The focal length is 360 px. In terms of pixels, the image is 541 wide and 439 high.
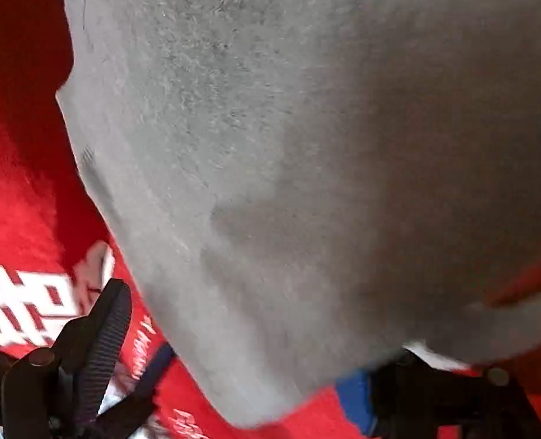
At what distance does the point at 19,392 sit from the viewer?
0.200 ft

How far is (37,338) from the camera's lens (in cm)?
62.0

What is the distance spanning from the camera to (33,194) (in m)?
0.318

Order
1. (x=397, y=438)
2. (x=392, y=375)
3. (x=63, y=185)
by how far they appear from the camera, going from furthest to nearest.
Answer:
(x=63, y=185) > (x=392, y=375) > (x=397, y=438)

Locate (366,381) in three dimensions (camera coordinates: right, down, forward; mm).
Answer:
(27, 44, 89)

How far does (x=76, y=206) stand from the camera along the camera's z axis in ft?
1.257

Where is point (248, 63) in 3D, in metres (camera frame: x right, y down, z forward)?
(-0.005, -0.043, 0.094)

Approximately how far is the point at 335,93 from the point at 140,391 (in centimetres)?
30.0

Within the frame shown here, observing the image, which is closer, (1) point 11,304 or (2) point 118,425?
(2) point 118,425

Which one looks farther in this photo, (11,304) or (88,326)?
(11,304)

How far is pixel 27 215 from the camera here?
1.106 feet

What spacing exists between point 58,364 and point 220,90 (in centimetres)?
9.1

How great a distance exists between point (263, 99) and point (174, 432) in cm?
71.8

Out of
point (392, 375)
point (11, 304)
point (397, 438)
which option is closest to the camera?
point (397, 438)

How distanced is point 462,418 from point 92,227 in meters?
0.465

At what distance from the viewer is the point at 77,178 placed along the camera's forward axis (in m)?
0.355

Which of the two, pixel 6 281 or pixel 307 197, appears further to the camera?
pixel 6 281

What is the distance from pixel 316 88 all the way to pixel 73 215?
39.0 centimetres

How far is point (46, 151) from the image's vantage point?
0.297 meters

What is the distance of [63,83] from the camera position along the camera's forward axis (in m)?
0.263

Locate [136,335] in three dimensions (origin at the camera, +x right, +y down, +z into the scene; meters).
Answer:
(-0.201, 0.183, 0.513)

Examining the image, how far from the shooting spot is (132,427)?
261 mm

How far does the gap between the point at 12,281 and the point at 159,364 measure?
335 mm
